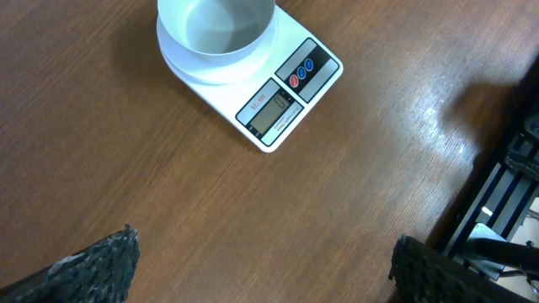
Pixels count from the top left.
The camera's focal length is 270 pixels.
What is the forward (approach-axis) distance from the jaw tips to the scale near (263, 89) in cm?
I'd say 26.0 centimetres.
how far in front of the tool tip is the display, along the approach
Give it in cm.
About 25.3 centimetres.
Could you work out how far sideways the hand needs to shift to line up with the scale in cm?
0.8 centimetres left, more or less.
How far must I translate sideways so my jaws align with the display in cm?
Just about 1.1 centimetres right.
